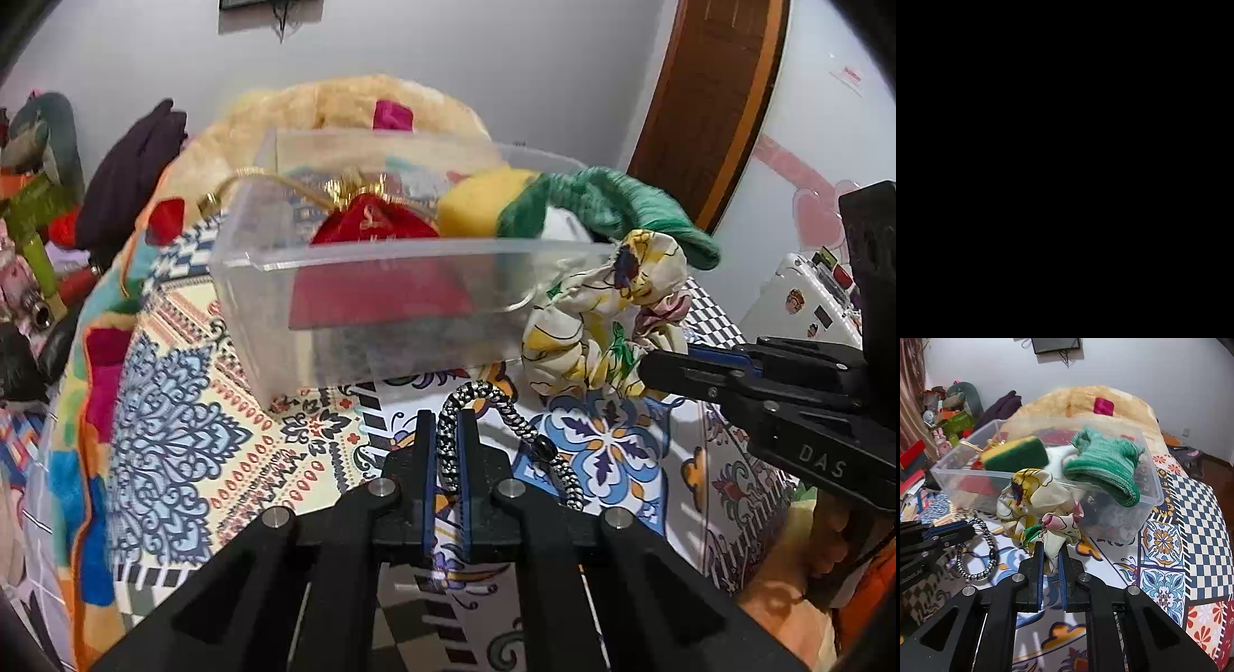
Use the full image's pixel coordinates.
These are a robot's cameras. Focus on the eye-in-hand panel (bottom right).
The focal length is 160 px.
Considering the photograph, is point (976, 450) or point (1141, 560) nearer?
point (1141, 560)

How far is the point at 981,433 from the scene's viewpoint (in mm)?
218

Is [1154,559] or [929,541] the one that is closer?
[929,541]

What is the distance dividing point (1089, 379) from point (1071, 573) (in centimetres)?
152.9

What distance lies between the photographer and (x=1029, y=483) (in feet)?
0.355

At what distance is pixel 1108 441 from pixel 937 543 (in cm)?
17.4

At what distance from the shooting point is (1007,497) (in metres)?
0.120

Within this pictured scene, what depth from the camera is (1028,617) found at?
0.113m

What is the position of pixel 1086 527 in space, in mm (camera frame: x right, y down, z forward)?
(20, 22, 157)

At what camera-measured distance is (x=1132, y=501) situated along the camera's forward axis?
0.318 ft

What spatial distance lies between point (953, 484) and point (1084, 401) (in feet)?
2.053

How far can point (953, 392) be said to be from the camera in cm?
108.6

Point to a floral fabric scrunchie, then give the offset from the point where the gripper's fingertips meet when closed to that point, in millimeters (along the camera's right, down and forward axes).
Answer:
(1032, 497), offset (-10, -44, -20)

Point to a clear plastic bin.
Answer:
[1153,482]

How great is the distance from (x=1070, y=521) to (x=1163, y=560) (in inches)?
4.90

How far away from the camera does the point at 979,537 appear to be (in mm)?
169

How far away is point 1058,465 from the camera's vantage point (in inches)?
6.20

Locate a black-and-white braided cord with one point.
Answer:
(989, 539)

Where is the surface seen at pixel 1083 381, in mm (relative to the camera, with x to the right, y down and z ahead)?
(185, -1098, 1097)

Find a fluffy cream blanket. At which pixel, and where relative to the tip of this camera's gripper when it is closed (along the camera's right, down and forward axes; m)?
(1078, 400), offset (0.078, -0.487, 0.446)

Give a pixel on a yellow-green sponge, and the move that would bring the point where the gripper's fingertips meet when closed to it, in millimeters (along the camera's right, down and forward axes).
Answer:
(1017,455), offset (-34, -89, 18)
